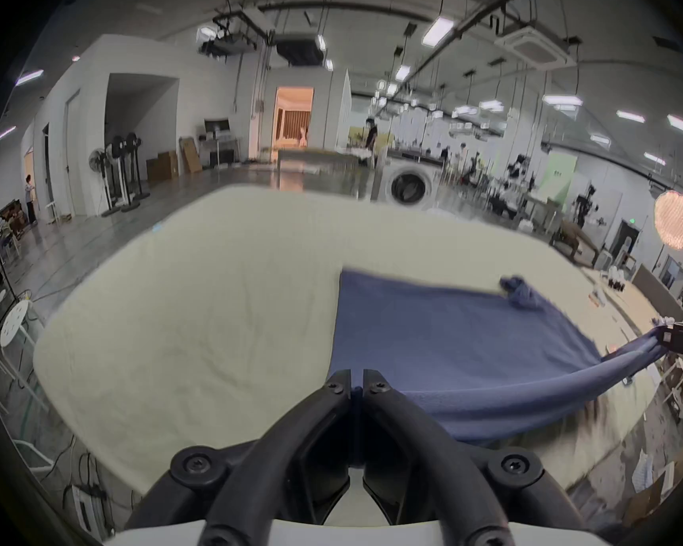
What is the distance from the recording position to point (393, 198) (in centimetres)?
214.4

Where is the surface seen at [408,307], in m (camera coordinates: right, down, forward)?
(0.133, 0.069, 0.431)

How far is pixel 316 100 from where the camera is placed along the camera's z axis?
5290mm

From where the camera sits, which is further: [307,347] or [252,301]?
[252,301]

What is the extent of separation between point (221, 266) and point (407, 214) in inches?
31.28

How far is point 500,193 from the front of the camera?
4144 millimetres

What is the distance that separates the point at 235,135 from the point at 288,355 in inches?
272.56

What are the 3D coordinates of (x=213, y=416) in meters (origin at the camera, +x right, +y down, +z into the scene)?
(-0.162, 0.176, 0.213)

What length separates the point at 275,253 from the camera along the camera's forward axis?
0.541 meters

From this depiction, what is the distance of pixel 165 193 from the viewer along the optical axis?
293.4cm

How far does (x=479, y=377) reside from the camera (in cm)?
30.1

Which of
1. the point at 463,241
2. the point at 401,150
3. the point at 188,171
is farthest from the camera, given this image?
the point at 188,171

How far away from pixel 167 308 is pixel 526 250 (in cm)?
134.2

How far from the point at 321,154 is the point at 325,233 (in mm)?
1494

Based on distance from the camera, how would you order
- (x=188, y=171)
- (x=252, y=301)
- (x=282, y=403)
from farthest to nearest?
(x=188, y=171)
(x=252, y=301)
(x=282, y=403)

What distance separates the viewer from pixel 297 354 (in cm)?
31.7

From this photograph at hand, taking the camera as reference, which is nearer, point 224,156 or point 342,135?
point 224,156

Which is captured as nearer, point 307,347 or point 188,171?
point 307,347

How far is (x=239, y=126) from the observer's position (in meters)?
5.038

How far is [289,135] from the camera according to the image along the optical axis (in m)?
5.995

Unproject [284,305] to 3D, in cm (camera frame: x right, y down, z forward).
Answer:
(-10.4, 5.8, 39.8)

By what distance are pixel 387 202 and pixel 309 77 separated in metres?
5.840

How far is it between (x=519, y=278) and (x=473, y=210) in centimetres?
435.8
